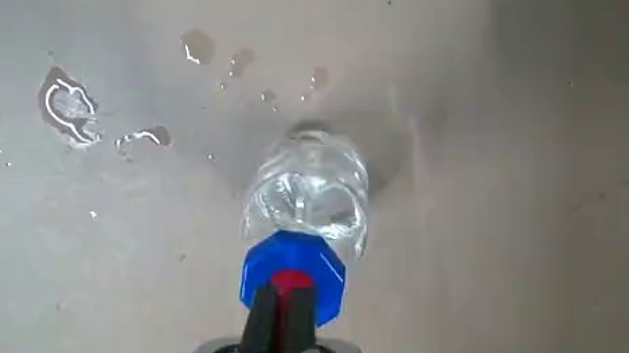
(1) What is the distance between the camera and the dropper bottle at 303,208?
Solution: Roughly 210 millimetres.
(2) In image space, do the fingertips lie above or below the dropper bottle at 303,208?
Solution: Below.
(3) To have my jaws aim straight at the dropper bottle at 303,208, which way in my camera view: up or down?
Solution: Up.
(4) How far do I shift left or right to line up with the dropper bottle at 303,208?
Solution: 3 millimetres to the right.
